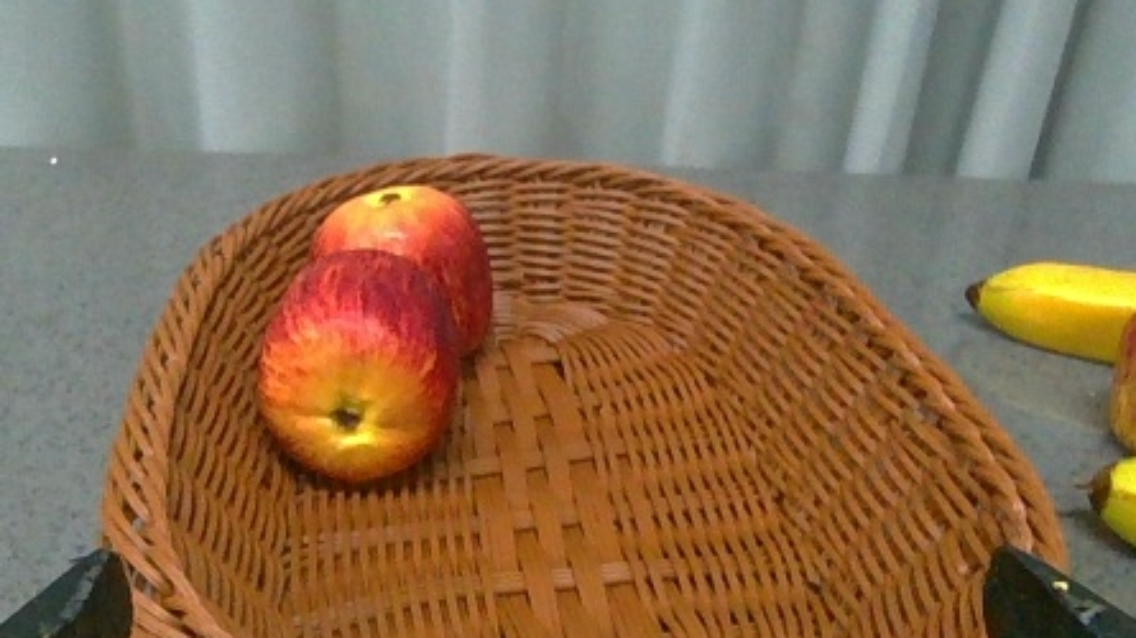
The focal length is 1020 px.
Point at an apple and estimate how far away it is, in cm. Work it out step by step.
Pixel: (361, 343)
Endpoints: (358, 248), (358, 481)
Span in the image = 481 - 248 = 233 px
Actual span ≈ 7.6 cm
Distance from the camera = focal length · actual span / span in the image = 1020 · 7.6 / 233 = 33.3 cm
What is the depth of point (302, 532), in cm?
31.7
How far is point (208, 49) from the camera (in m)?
0.65
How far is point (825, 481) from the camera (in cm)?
32.1
